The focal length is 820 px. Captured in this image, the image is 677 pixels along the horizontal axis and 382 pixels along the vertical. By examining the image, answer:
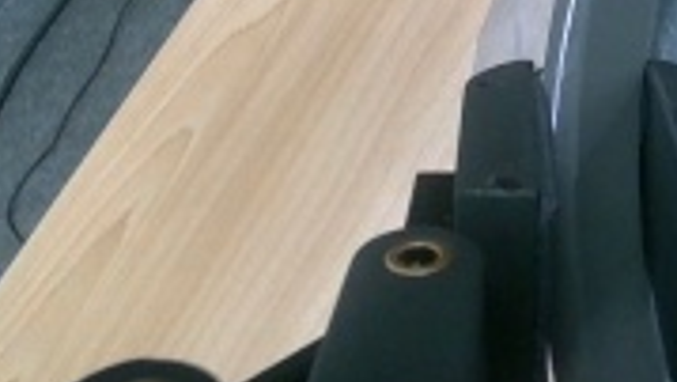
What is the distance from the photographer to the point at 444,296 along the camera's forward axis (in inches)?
2.71

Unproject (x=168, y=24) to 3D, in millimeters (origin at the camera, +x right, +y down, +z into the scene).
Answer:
(-227, -230, 1182)

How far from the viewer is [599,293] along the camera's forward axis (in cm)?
8.9

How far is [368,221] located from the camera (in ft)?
1.32

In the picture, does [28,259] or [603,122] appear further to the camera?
[28,259]

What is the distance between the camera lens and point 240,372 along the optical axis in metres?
0.41

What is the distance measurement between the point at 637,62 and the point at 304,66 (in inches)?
13.56

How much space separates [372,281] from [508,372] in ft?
0.06

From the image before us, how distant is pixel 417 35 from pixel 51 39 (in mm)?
941

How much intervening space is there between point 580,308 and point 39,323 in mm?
397

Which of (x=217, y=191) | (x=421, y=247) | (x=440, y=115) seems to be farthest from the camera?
(x=217, y=191)

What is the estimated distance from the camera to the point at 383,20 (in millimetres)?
420

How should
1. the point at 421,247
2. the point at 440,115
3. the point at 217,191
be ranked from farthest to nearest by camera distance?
the point at 217,191
the point at 440,115
the point at 421,247

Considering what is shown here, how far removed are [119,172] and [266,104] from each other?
82mm

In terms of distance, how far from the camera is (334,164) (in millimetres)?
413

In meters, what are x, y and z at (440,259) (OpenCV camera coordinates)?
(0.009, 0.006, 0.074)

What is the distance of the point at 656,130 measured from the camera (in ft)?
0.28

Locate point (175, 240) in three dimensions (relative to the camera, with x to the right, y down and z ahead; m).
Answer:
(-0.076, 0.023, 0.432)

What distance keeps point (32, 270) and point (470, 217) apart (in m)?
0.41

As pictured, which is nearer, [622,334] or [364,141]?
[622,334]

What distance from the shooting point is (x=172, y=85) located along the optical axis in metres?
0.45

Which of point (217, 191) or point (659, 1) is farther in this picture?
point (217, 191)

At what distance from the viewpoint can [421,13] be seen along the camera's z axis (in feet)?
1.36
